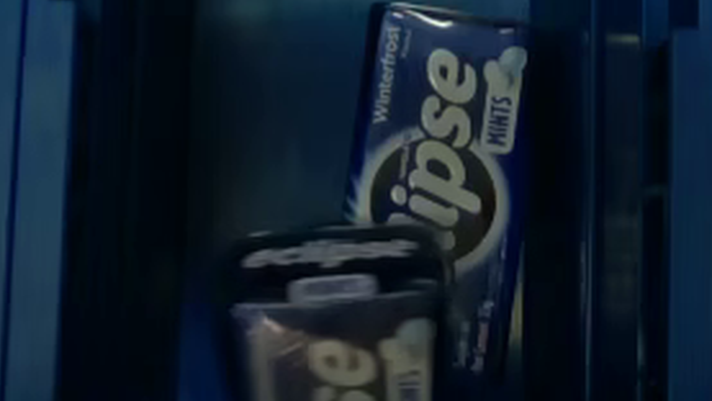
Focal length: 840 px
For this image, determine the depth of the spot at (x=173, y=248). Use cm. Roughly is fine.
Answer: 18
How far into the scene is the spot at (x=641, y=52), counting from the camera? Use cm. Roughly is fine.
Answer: 14
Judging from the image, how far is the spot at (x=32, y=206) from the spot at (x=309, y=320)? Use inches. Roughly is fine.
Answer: 2
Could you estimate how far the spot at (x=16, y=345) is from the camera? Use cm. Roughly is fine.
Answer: 12
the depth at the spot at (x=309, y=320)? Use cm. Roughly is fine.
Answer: 15
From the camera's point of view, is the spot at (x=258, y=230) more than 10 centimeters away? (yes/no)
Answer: yes
